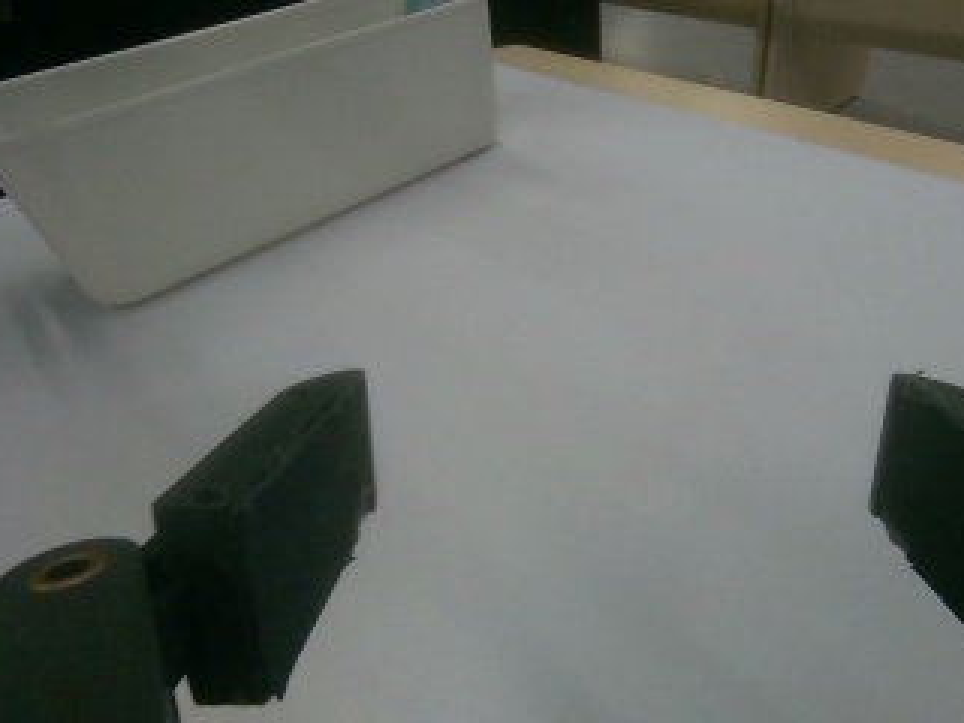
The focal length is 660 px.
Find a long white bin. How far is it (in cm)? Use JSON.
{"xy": [176, 149], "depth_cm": 31.6}
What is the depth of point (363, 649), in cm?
19.4
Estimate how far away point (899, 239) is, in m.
0.327
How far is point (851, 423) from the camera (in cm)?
24.1
